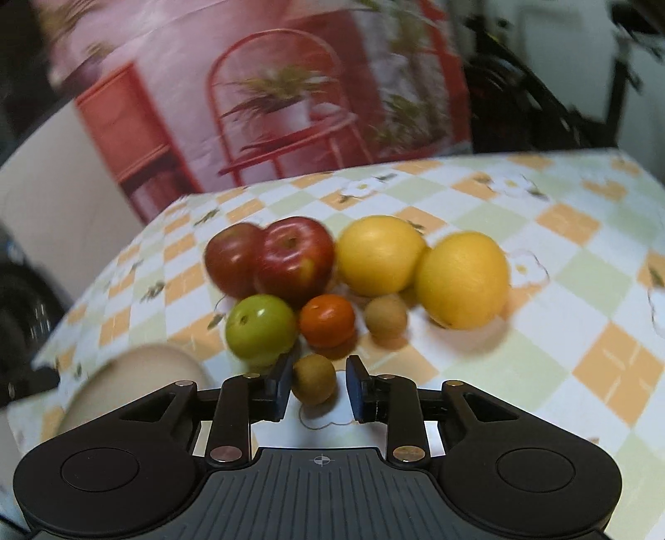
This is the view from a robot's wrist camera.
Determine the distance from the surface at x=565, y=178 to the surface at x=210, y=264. About 14.9 inches
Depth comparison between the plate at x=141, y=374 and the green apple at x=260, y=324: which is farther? The plate
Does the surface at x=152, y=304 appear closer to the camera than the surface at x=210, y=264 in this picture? No
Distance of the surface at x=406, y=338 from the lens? About 7.2 inches
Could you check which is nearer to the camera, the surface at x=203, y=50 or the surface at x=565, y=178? The surface at x=565, y=178
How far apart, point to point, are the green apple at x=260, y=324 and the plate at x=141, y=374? About 4.9 inches
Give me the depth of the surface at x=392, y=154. About 38.2 inches
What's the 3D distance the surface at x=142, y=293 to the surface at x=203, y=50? About 26.8 inches
